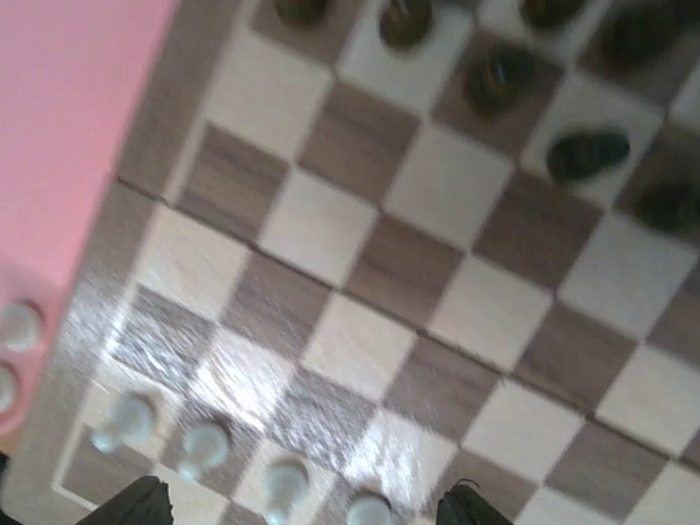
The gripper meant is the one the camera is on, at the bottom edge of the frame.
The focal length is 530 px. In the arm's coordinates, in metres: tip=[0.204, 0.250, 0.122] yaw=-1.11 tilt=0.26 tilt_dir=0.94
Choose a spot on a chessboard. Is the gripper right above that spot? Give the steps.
Chessboard: at (366, 286)
Going straight down, the gripper lands at: (342, 368)
Gap right in the image: about 0.007 m
Gap up in the image: about 0.028 m
Image right, in the arm's axes = (cos(yaw), sin(yaw)) = (cos(-1.11), sin(-1.11)) = (0.445, -0.896)
Image up, in the arm's axes = (-sin(yaw), cos(yaw)) = (0.896, 0.445)
Move = gap right * image right + gap up * image up = 0.007 * (0.445, -0.896) + 0.028 * (0.896, 0.445) = (0.028, 0.006) m
Goal = tip + move = (0.204, 0.250) + (0.028, 0.006) = (0.232, 0.256) m
Distance to move = sqrt(0.028^2 + 0.006^2) = 0.029 m
Lined up (within 0.02 m)? 0.029 >= 0.02, so no
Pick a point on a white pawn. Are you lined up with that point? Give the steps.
White pawn: at (370, 514)
Going straight down, the gripper lands at: (342, 368)
Gap right in the image: about 0.010 m
Gap up in the image: about -0.051 m
Image right, in the arm's axes = (cos(yaw), sin(yaw)) = (cos(-1.11), sin(-1.11)) = (0.445, -0.896)
Image up, in the arm's axes = (-sin(yaw), cos(yaw)) = (0.896, 0.445)
Move = gap right * image right + gap up * image up = 0.010 * (0.445, -0.896) + (-0.051) * (0.896, 0.445) = (-0.041, -0.032) m
Goal = tip + move = (0.204, 0.250) + (-0.041, -0.032) = (0.163, 0.218) m
Distance to move = sqrt((-0.041)^2 + (-0.032)^2) = 0.052 m
Lined up (within 0.02 m)? 0.052 >= 0.02, so no
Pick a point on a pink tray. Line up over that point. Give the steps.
Pink tray: at (0, 98)
Going straight down, the gripper lands at: (342, 368)
Gap right in the image: about -0.130 m
Gap up in the image: about 0.093 m
Image right, in the arm's axes = (cos(yaw), sin(yaw)) = (cos(-1.11), sin(-1.11)) = (0.445, -0.896)
Image up, in the arm's axes = (-sin(yaw), cos(yaw)) = (0.896, 0.445)
Move = gap right * image right + gap up * image up = -0.130 * (0.445, -0.896) + 0.093 * (0.896, 0.445) = (0.025, 0.158) m
Goal = tip + move = (0.204, 0.250) + (0.025, 0.158) = (0.229, 0.408) m
Distance to move = sqrt(0.025^2 + 0.158^2) = 0.160 m
Lined up already (within 0.02 m)? 0.160 >= 0.02, so no
